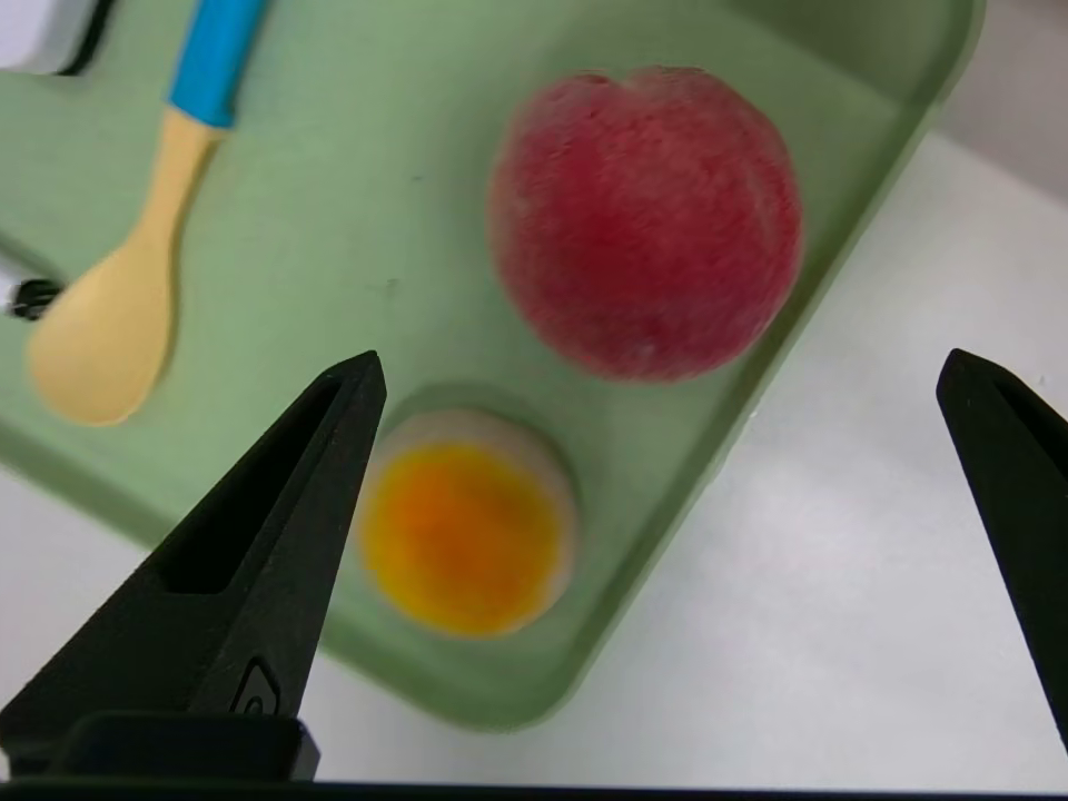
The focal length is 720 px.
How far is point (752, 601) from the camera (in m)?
0.220
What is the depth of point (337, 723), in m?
0.249
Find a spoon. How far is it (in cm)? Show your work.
Pixel: (98, 346)
Opposite edges: (64, 416), (243, 65)
Size in pixels = sqrt((243 - 64)**2 + (416 - 65)**2) = 394 px
Real size ~ 12.3 cm
Distance = focal length * real size / size in pixels = 720 * 12.3 / 394 = 22.5 cm
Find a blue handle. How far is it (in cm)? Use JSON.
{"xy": [207, 76], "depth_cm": 19.4}
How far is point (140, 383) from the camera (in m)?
0.224
